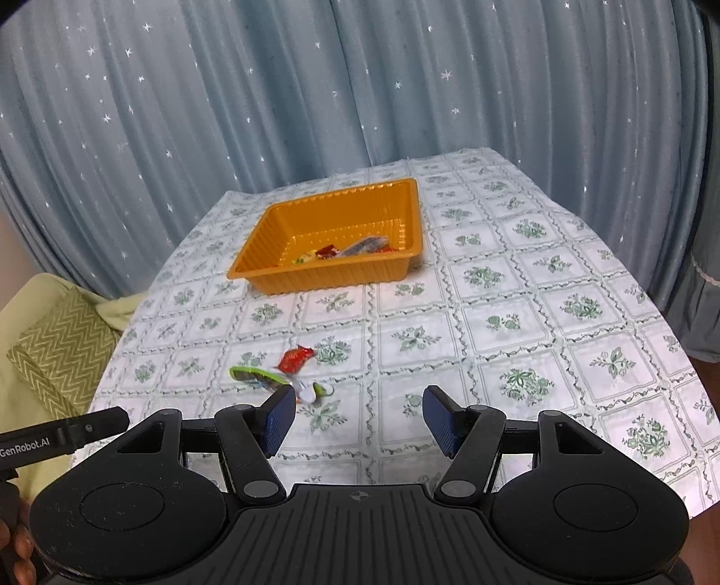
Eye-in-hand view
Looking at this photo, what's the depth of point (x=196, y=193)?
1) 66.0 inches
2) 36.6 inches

2)

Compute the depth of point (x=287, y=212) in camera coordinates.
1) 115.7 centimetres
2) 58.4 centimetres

2)

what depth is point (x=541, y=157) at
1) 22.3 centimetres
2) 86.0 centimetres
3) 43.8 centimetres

2)

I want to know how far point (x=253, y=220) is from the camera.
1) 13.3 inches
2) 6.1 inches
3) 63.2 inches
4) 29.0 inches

4)

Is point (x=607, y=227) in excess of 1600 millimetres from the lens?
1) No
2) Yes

1)

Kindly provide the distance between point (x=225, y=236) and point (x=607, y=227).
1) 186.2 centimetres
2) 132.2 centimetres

2)

